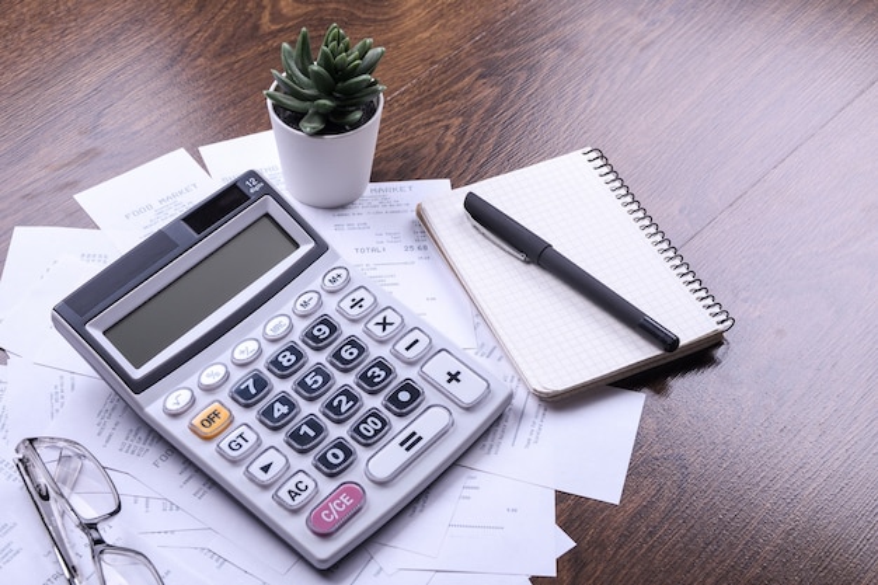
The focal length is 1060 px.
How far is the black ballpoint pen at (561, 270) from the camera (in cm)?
89.8
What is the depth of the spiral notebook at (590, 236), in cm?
90.1
